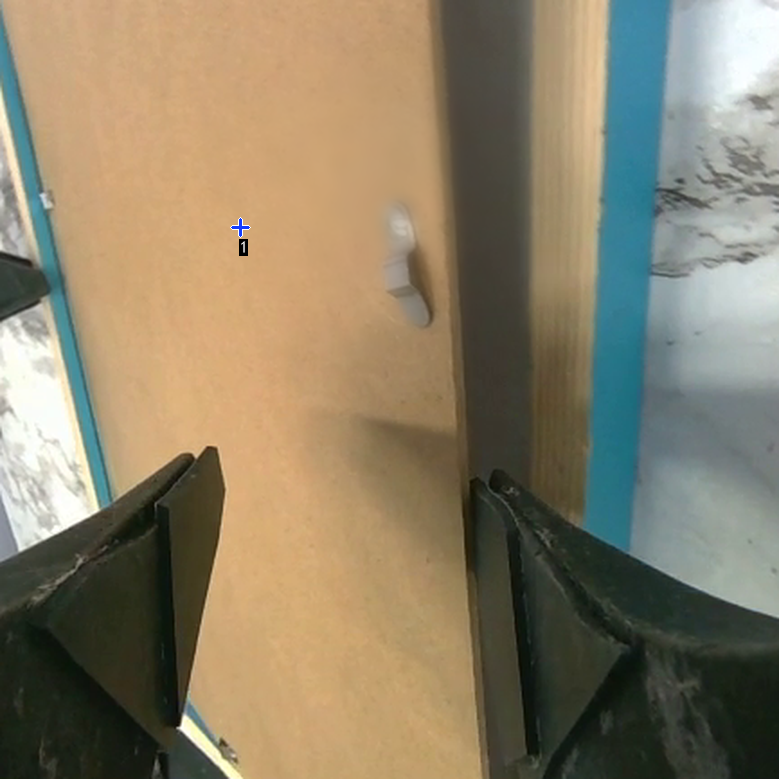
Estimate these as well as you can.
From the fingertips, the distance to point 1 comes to 0.084 metres.
